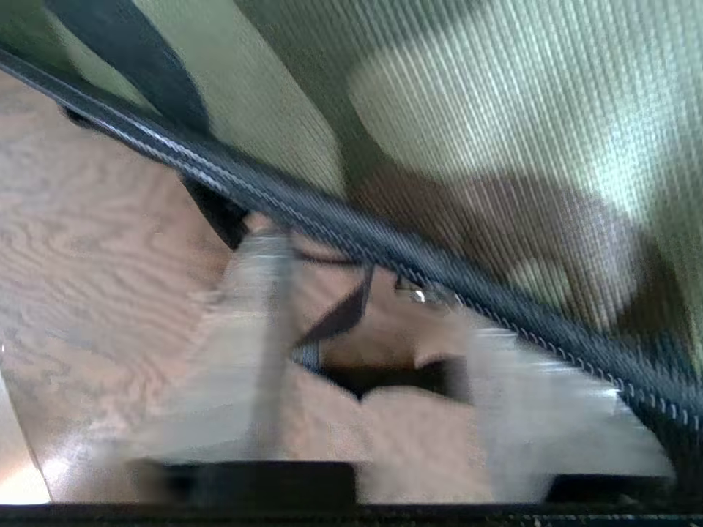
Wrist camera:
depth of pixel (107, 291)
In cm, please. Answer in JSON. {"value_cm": 39.7}
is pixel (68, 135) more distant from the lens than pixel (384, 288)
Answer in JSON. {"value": true}
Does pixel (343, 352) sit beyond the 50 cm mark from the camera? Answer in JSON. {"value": false}
